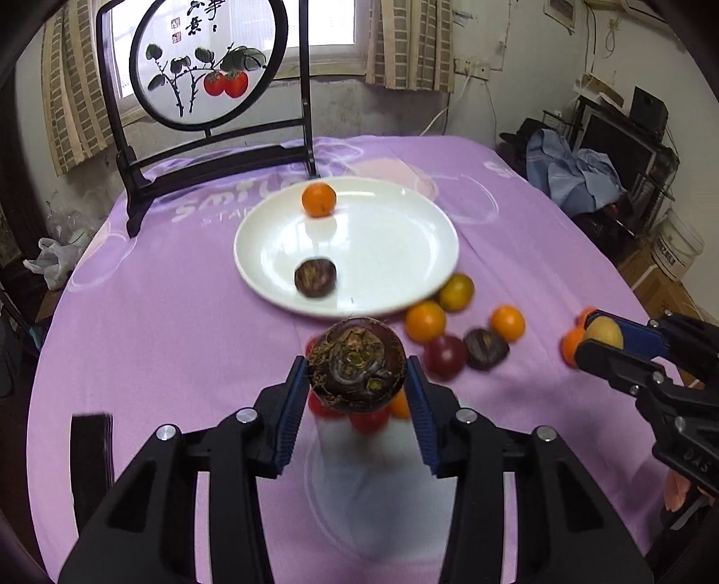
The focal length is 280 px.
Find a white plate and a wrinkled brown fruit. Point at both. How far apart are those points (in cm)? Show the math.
White plate: at (393, 246), depth ≈ 32.6 cm
Wrinkled brown fruit: at (358, 361), depth ≈ 10.6 cm
Gap across the image ≈ 9.6 cm
Depth gap = 32.6 − 10.6 = 22.0 cm
Total distance = √(gap across the image² + depth gap²) = √(9.6² + 22.0²) = 24.0 cm
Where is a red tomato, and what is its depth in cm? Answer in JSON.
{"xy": [373, 422], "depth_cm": 18.1}
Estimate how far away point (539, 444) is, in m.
0.058
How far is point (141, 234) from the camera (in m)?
0.357
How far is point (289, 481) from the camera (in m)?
0.168
